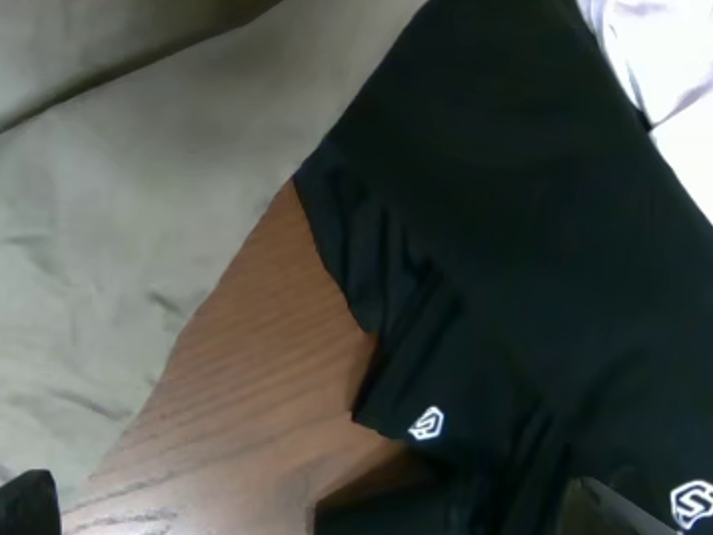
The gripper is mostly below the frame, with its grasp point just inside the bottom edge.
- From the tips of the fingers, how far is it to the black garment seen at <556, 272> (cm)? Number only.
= 19.6
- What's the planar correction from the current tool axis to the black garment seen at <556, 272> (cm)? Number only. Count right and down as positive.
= 9.8, 3.1
